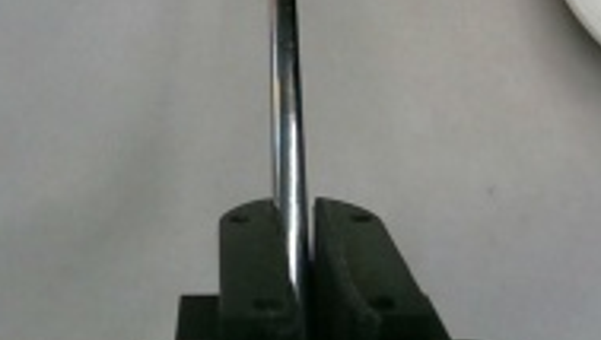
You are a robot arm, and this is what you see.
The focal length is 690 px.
Q: How much distance separates the camera from the surface at column 62, row 211? Measure in centimeters.
A: About 14.1cm.
Q: How much distance separates the camera from the surface at column 459, row 119? Measure in centimeters.
A: About 15.9cm.
Q: Report the depth value at the surface at column 90, row 52. Measure in centimeters.
A: About 14.8cm.
Q: Hey, which is nearer the camera, the surface at column 538, row 1 or the surface at column 421, row 316?
A: The surface at column 421, row 316.
